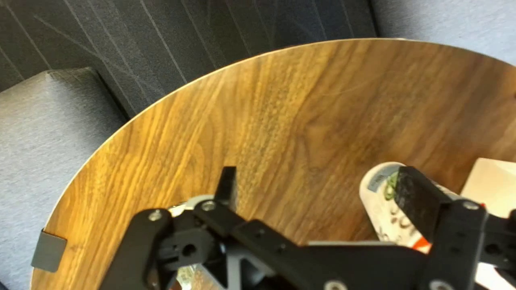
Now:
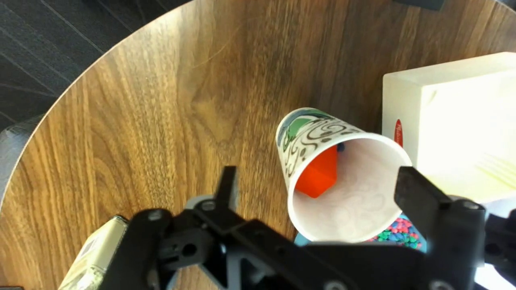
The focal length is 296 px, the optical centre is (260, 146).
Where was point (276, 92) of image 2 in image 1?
[382, 140]
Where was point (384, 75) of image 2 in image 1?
[479, 158]
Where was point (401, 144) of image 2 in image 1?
hidden
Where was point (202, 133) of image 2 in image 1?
[301, 155]
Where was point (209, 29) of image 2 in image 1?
[353, 67]
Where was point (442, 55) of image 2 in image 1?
out of view
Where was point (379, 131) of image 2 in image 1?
hidden
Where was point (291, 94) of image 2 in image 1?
[393, 147]
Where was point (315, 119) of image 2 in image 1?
hidden
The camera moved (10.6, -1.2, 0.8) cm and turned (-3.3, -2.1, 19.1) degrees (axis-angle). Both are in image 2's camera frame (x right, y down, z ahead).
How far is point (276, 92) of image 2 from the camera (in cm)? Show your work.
Match in image 1: (382, 140)
Lens distortion: small
Without the rotation = (382, 140) rotated by (3.3, 2.1, -19.1) degrees = (384, 81)
Disparity in x = 384 - 276 = 108 px
Pixels from centre = 384 - 260 = 124 px
Depth = (focal length * move right - pixels from centre * move ahead) / disparity = (296 * 10.6 - 124 * 0.8) / 108 = (3137.6 - 99.2) / 108 = 3038.4 / 108 = 28.1 cm
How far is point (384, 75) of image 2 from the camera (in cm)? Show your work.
Match in image 1: (479, 158)
Lens distortion: small
Without the rotation = (479, 158) rotated by (3.3, 2.1, -19.1) degrees = (486, 65)
Disparity in x = 486 - 384 = 102 px
Pixels from centre = 486 - 260 = 226 px
Depth = (focal length * move right - pixels from centre * move ahead) / disparity = (296 * 10.6 - 226 * 0.8) / 102 = (3137.6 - 180.8) / 102 = 2956.8 / 102 = 29.0 cm
